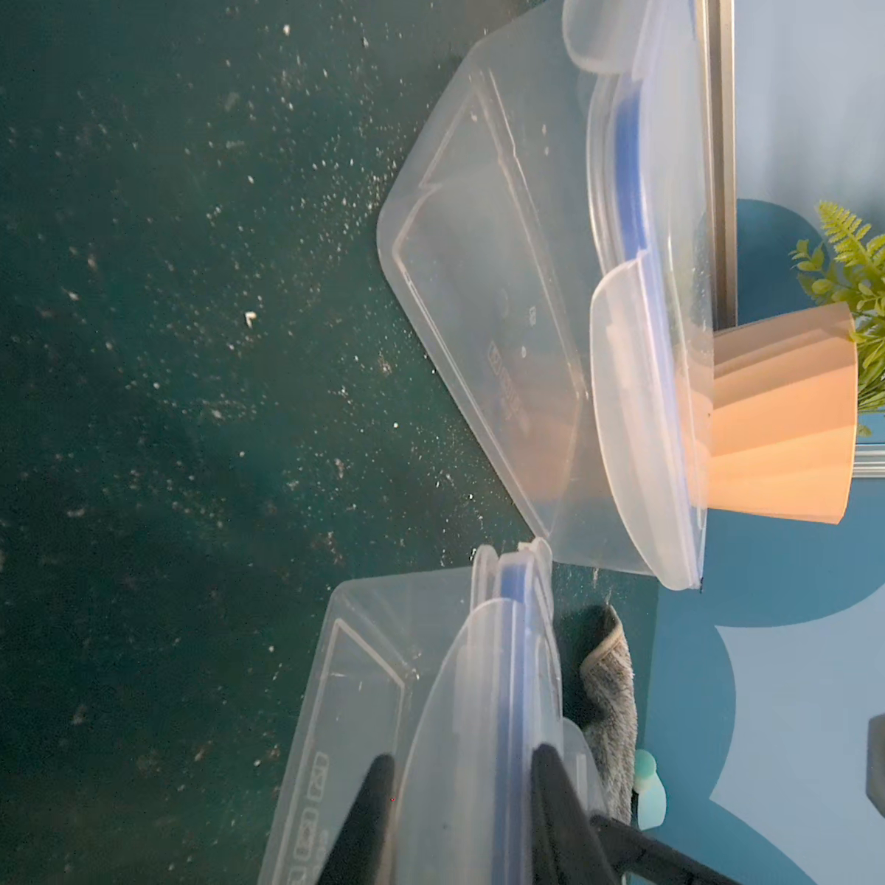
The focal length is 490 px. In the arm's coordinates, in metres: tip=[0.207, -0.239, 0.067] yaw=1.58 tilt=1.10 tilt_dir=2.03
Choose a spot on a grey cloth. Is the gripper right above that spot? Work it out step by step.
Grey cloth: pixel (605, 671)
Going straight down, the gripper lands at: (255, 690)
Error right in the image ≈ 0.271 m
Error up in the image ≈ -0.094 m (as if seen from straight overhead; perspective puts the point's pixel above the landing spot)
Image right, in the arm's axes = (cos(yaw), sin(yaw)) = (cos(1.58), sin(1.58)) = (-0.009, 1.000)
Image up, in the arm's axes = (-sin(yaw), cos(yaw)) = (-1.000, -0.009)
Move = error right · image right + error up · image up = 0.271 · (-0.009, 1.000) + (-0.094) · (-1.000, -0.009) = (0.092, 0.272) m
Goal = tip + move = (0.207, -0.239) + (0.092, 0.272) = (0.299, 0.033) m
Length of the move = √(0.092² + 0.272²) = 0.287 m
Lined up (within 0.02 m)? 0.287 ≥ 0.02, so no
